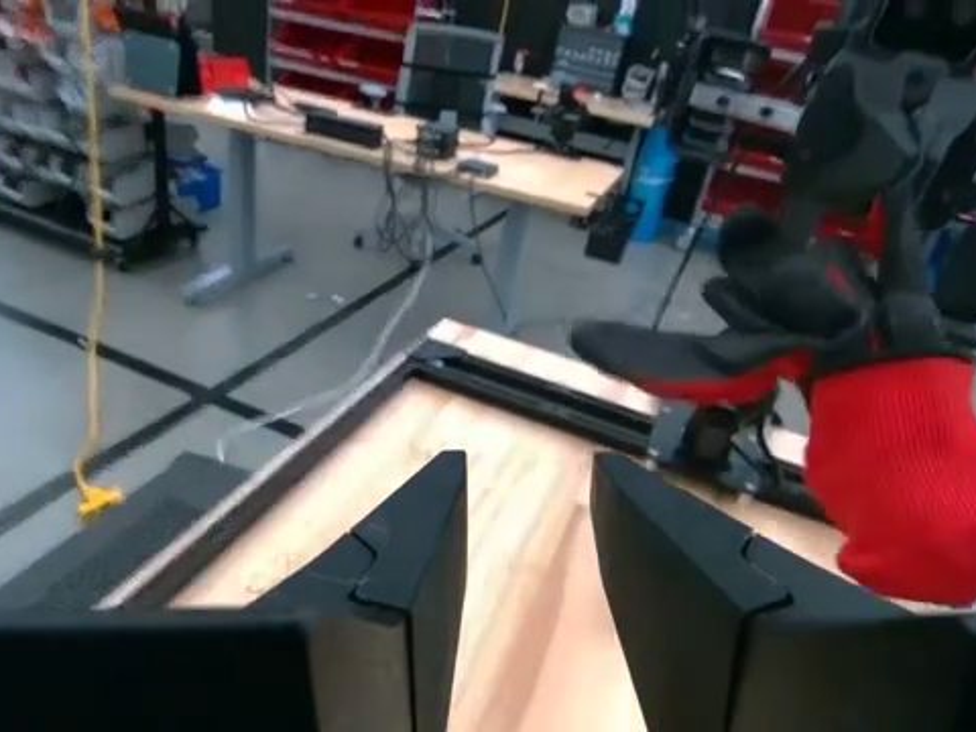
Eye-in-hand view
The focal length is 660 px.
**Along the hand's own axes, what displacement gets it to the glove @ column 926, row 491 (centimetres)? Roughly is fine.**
right 14 centimetres, down 5 centimetres and forward 9 centimetres

